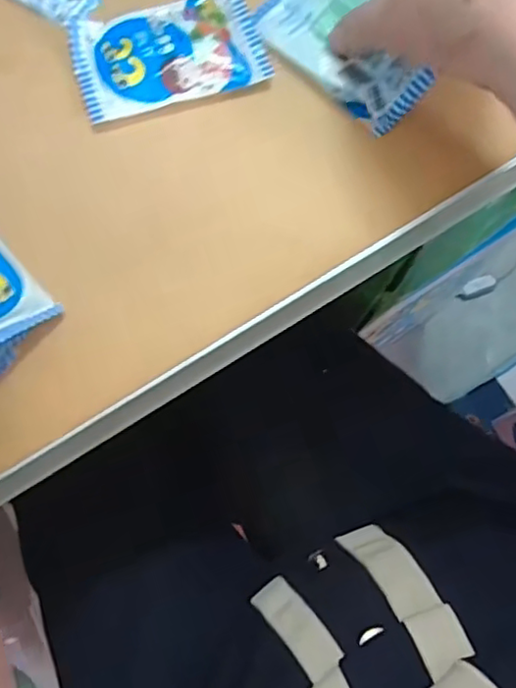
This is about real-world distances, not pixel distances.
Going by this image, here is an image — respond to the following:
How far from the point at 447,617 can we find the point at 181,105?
297 mm

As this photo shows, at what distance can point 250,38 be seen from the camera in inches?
14.18

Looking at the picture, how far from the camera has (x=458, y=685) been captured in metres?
0.233

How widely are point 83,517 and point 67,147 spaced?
29.0 centimetres

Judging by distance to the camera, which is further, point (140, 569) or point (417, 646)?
point (140, 569)

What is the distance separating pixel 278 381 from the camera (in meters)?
0.547

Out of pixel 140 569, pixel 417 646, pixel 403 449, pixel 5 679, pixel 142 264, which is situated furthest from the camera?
pixel 403 449

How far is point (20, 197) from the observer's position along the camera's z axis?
12.64 inches

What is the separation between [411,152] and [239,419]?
27.8 cm

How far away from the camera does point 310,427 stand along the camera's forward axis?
537mm

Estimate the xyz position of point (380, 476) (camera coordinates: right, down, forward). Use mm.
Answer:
(102, 111, 513)

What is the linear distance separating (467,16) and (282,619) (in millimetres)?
308

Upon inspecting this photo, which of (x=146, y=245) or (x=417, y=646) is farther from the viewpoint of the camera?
(x=146, y=245)

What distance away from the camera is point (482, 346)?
1.033m

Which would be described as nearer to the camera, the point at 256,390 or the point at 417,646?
the point at 417,646

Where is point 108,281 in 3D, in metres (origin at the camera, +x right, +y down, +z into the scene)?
(-0.077, -0.032, 0.316)

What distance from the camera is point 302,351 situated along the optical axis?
0.550 meters

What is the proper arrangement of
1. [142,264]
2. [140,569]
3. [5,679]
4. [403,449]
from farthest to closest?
[403,449] > [140,569] > [142,264] > [5,679]

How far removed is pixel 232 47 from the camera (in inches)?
13.97

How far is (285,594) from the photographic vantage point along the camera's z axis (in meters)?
0.349

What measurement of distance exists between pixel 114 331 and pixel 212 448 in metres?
0.245

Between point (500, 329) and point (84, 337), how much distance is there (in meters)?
0.870

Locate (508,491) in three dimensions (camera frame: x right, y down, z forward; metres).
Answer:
(0.191, 0.113, 0.471)
